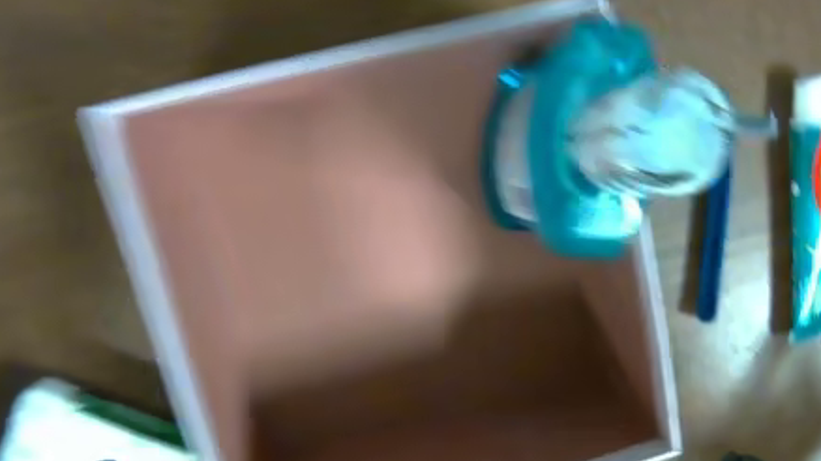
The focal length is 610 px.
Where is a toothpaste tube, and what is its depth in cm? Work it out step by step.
Location: (814, 117)
Opposite edges: (815, 75), (815, 336)
Apparent size = 336 - 75 = 261 px
True size: about 14.4 cm
Depth = focal length * true size / apparent size = 610 * 14.4 / 261 = 33.7 cm
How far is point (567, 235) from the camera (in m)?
0.19
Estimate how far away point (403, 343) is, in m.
0.33
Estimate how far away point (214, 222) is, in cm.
31.0
